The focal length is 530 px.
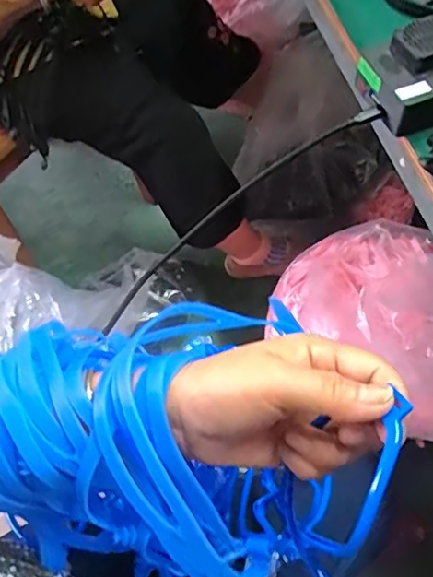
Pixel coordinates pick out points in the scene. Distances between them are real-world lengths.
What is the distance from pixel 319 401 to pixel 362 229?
770mm

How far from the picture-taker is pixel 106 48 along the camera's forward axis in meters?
0.840

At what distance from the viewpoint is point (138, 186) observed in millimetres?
1380

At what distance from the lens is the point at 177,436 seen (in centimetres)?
26.8

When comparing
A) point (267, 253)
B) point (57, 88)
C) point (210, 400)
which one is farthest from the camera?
point (267, 253)

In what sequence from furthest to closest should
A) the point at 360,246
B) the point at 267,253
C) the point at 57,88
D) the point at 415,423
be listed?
the point at 267,253 → the point at 360,246 → the point at 57,88 → the point at 415,423

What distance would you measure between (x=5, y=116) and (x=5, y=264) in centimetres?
23.3

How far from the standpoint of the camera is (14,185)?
1.433 meters

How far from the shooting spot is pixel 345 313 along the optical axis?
88.5 centimetres

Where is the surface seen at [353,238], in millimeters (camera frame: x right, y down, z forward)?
(247, -89, 959)

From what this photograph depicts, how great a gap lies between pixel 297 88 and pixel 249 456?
1029mm

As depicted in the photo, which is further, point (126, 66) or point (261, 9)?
point (261, 9)

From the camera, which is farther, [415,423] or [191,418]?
[415,423]

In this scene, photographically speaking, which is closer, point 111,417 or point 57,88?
point 111,417

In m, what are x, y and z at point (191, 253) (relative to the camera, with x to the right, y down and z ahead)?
(-0.055, -0.077, 1.183)

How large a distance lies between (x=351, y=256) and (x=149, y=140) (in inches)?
15.86

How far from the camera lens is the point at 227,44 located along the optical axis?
1186 mm

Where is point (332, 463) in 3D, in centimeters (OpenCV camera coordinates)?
(5.8, 8.7, 26.0)

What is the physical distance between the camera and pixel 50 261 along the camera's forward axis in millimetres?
1320

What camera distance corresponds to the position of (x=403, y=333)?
77.6cm

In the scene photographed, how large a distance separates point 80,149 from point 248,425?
1.271 metres

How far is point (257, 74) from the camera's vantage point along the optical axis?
4.117 ft

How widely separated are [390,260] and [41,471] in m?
0.790
